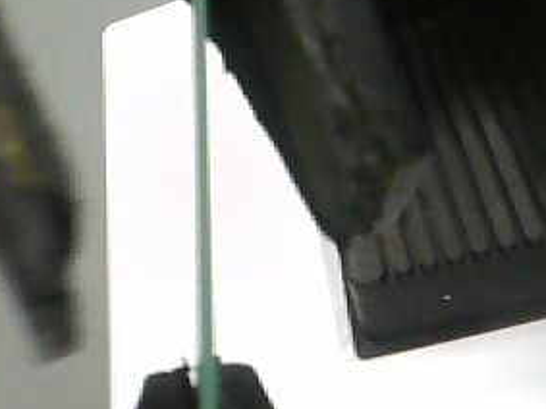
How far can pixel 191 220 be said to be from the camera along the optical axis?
443 millimetres

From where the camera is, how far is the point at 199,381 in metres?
0.103

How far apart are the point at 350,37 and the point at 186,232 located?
0.344 m

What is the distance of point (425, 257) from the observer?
0.355 meters

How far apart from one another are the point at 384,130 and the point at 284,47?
1.6 cm

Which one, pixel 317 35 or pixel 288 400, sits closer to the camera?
pixel 317 35

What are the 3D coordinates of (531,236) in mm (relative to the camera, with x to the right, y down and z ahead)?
(91, 11, 349)

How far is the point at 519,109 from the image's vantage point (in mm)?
394

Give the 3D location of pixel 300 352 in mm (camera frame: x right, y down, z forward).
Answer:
(11, 59, 385)

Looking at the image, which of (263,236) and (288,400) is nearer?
(288,400)

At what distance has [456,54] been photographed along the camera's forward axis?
0.428m

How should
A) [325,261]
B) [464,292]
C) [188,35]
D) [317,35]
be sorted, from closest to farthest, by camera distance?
1. [317,35]
2. [464,292]
3. [325,261]
4. [188,35]

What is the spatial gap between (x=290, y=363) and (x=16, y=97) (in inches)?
11.83

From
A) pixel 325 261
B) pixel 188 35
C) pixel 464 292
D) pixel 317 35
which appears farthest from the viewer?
pixel 188 35

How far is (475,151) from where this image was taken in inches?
15.17

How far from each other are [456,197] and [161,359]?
139 millimetres

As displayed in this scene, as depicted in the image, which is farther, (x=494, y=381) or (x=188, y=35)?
(x=188, y=35)

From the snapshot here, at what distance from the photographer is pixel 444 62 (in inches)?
16.82

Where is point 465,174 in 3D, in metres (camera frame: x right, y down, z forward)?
(0.074, -0.012, 0.378)

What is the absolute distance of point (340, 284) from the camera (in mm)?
399

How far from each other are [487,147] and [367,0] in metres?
0.290

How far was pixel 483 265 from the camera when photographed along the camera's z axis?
0.348 meters
